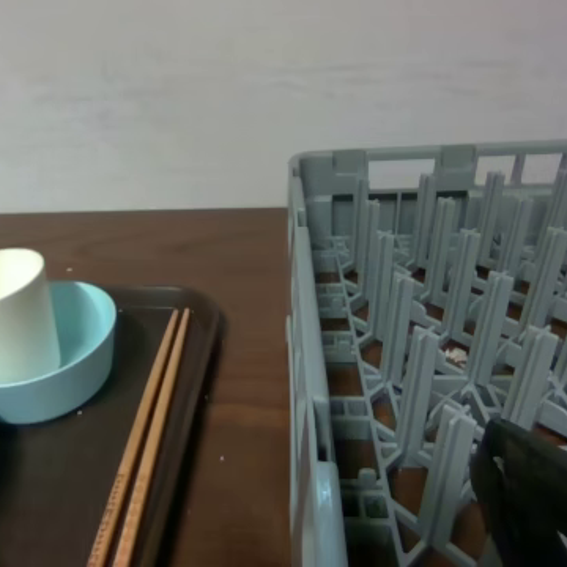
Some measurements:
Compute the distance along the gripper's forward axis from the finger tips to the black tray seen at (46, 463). 15.6 cm forward.
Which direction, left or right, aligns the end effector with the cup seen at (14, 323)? Left for the cup seen at (14, 323).
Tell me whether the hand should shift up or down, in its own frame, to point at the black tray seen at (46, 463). You'd move down.
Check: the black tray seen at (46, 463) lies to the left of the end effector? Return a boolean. true
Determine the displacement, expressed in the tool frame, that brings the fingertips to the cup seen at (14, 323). Move 12.4 cm left, 8.2 cm down and 20.1 cm forward.
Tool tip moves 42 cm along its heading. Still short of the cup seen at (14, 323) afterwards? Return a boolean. false
